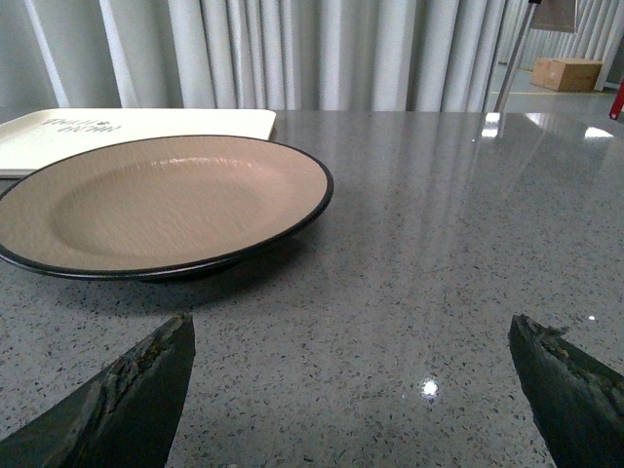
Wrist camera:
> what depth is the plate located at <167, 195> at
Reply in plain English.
Somewhere near 12.7in.
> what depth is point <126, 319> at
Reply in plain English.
Somewhere near 8.7in.
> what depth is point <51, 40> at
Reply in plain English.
Somewhere near 24.9in.
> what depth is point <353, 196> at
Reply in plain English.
Somewhere near 14.7in.
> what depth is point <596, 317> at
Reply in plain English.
Somewhere near 8.9in.
